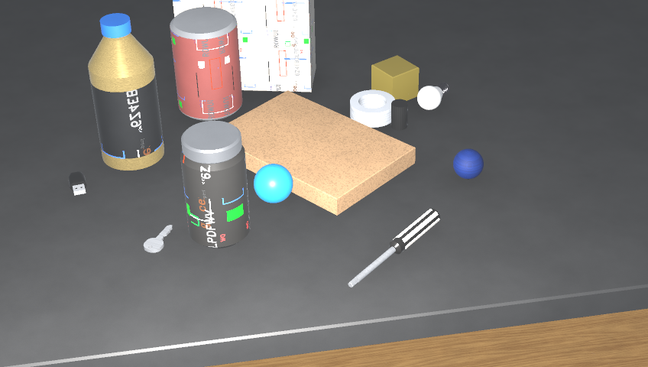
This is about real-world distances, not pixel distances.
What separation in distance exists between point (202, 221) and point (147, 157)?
0.17 metres

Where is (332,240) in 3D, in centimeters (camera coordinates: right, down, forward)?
(0.8, 5.5, 107.7)

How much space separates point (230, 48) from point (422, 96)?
0.22 meters

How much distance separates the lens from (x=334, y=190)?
43.66 inches

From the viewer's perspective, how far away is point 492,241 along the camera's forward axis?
3.512ft

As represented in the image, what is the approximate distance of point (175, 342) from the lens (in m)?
0.96

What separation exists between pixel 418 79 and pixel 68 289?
48.4cm

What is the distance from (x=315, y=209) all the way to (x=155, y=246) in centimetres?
16.4

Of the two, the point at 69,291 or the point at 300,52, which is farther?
the point at 300,52

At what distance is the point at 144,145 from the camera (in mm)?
1172

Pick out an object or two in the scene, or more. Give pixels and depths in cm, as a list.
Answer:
- screwdriver [402, 241]: 105.0 cm
- key [157, 241]: 107.5 cm

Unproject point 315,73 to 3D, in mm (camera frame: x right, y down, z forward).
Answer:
(-10, -133, 1350)

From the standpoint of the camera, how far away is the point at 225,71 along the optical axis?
1233 mm

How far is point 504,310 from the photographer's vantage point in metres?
1.00

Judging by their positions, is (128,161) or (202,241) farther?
(128,161)

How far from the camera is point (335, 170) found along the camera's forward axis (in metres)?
1.14

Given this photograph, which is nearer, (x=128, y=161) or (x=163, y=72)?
(x=128, y=161)

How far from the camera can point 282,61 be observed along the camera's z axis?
1.29m
